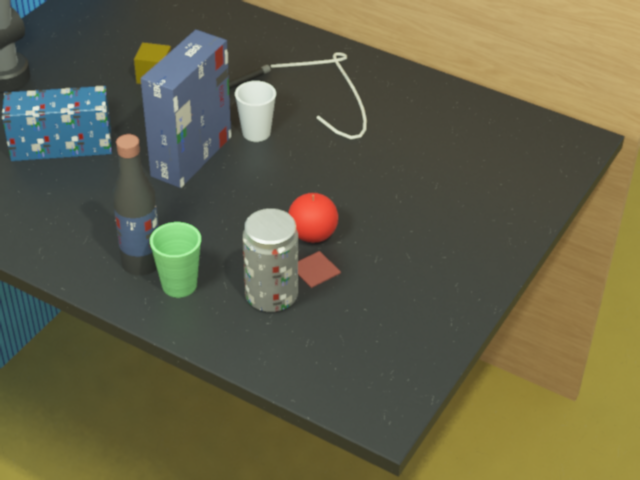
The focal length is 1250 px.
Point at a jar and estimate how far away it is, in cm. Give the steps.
Position in the image: (270, 260)
Opposite edges: (270, 209), (270, 311)
Apparent size = 311 - 209 = 102 px
Actual size ≈ 15.1 cm
Distance = focal length * actual size / apparent size = 1250 * 15.1 / 102 = 185.0 cm
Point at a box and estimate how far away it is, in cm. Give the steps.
Position in the image: (57, 123)
Opposite edges: (54, 89), (58, 157)
Apparent size = sqrt((58 - 54)^2 + (157 - 89)^2) = 68 px
Actual size ≈ 11.0 cm
Distance = focal length * actual size / apparent size = 1250 * 11.0 / 68 = 202.2 cm
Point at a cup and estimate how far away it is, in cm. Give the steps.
Position in the image: (177, 257)
Opposite edges: (175, 223), (175, 296)
Apparent size = 296 - 223 = 73 px
Actual size ≈ 10.6 cm
Distance = focal length * actual size / apparent size = 1250 * 10.6 / 73 = 181.5 cm
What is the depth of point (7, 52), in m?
2.14
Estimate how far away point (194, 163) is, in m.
2.01
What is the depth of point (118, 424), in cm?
261.4
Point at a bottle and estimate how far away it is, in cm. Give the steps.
Position in the image: (134, 210)
Opposite edges: (114, 207), (155, 202)
Apparent size = sqrt((155 - 114)^2 + (207 - 202)^2) = 41 px
Actual size ≈ 5.8 cm
Distance = focal length * actual size / apparent size = 1250 * 5.8 / 41 = 176.8 cm
